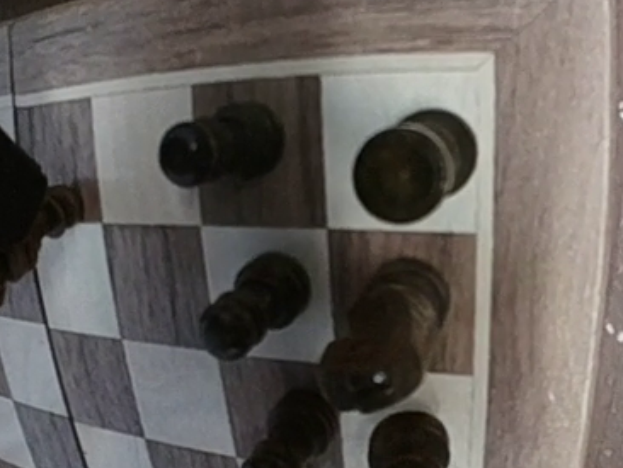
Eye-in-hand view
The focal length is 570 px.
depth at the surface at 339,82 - 10.7cm
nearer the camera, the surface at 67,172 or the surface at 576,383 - The surface at 576,383
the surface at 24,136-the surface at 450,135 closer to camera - The surface at 450,135
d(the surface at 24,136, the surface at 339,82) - 8.9cm
